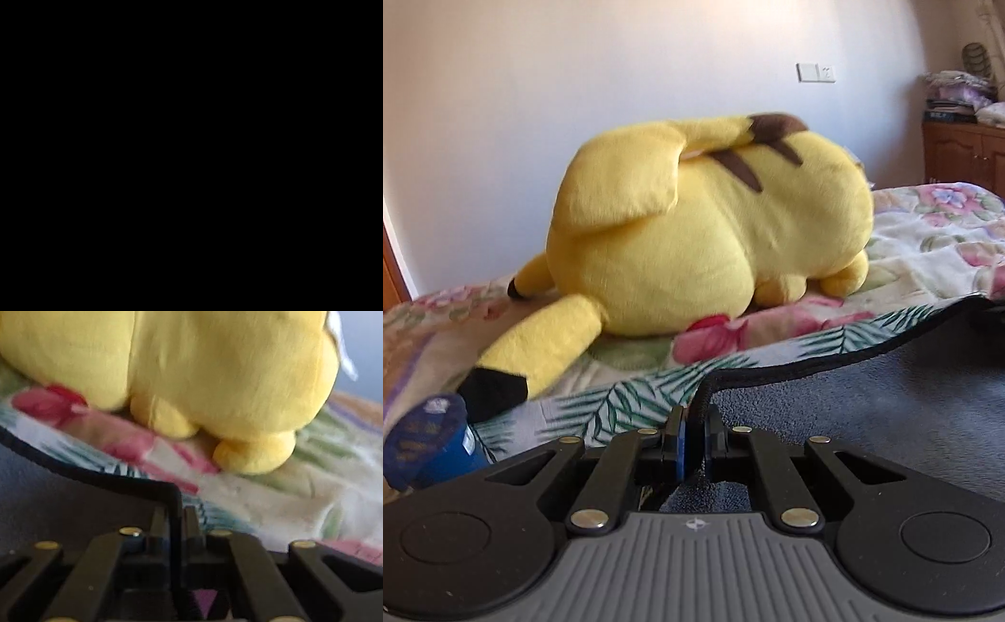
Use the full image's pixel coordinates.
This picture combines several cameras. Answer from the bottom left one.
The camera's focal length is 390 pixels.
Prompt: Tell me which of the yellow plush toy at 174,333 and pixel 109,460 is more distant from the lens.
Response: the yellow plush toy at 174,333

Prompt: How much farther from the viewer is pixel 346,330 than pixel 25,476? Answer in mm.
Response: around 1032 mm

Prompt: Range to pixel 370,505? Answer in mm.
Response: around 367 mm

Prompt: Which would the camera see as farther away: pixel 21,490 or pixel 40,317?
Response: pixel 40,317

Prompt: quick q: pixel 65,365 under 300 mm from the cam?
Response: nope

